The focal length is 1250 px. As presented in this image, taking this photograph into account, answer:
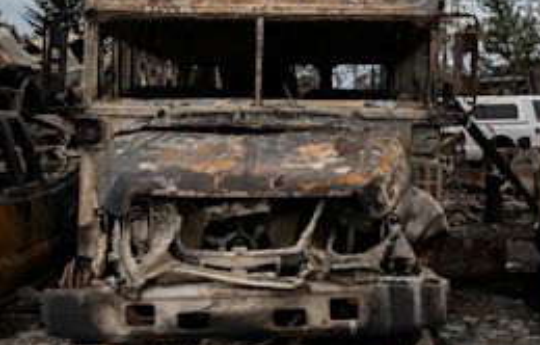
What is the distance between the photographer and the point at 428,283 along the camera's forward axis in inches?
270

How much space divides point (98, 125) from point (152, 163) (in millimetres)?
1392

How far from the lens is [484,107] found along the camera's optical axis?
85.2 feet

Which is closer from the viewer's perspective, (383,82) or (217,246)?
(217,246)

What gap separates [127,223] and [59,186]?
11.9ft

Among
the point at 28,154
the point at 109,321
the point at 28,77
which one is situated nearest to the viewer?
the point at 109,321

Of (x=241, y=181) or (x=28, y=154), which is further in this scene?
(x=28, y=154)

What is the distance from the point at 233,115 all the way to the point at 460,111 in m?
1.59

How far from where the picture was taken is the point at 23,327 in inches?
328

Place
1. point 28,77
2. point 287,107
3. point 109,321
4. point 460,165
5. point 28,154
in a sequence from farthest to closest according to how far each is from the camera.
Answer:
point 28,77
point 460,165
point 28,154
point 287,107
point 109,321

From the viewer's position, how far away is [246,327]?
6611mm

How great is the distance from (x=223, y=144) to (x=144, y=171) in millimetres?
638

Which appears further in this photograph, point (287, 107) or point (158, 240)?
point (287, 107)

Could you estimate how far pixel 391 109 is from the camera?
26.6 ft

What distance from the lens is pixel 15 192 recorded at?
9.17 meters

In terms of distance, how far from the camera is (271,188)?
6636 mm

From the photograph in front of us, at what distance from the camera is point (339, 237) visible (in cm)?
706

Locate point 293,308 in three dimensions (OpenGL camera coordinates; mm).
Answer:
(124, -711, -6623)

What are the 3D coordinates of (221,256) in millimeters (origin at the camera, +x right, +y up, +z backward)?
(-262, -450, -6743)

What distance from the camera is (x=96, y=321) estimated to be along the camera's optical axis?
6.67m

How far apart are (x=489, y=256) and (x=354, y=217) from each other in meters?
3.05

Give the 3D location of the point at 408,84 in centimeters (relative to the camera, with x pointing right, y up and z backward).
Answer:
(92, 59, -841)

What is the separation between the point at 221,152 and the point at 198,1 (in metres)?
1.50
